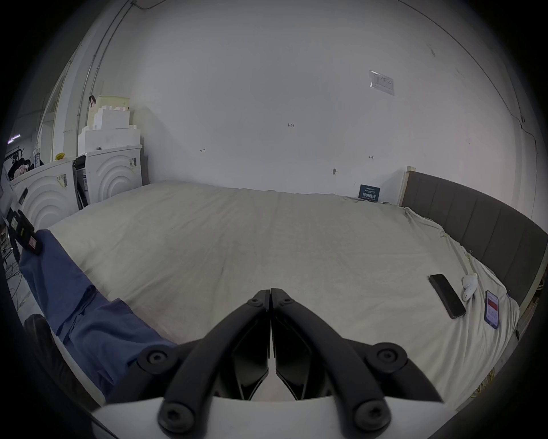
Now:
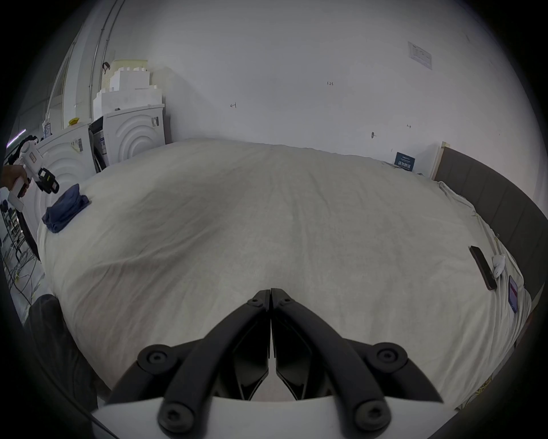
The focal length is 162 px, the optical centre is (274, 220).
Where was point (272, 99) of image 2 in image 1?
[237, 143]
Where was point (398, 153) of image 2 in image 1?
[362, 186]
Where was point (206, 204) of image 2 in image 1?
[157, 258]
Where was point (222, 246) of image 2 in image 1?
[161, 295]
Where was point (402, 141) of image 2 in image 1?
[365, 173]
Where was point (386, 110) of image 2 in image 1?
[346, 144]
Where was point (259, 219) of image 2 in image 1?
[192, 274]
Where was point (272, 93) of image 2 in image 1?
[237, 138]
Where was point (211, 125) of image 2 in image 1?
[183, 168]
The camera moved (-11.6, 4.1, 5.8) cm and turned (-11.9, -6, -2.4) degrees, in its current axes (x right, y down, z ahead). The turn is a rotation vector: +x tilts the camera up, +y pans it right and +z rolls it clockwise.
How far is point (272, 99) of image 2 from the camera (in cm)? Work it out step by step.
Same point in image 1: (237, 143)
Lens distortion: too large to triangulate
Estimated depth ≈ 89.1 cm
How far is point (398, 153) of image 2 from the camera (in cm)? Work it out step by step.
Same point in image 1: (362, 186)
Lens distortion: too large to triangulate
Estimated depth ≈ 88.8 cm
